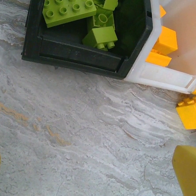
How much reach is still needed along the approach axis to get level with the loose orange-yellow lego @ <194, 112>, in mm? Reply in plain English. The loose orange-yellow lego @ <194, 112>: 147 mm.
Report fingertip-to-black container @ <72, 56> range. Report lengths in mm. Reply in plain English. The gap is 113 mm.
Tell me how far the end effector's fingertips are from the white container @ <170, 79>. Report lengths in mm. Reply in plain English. Distance is 186 mm.
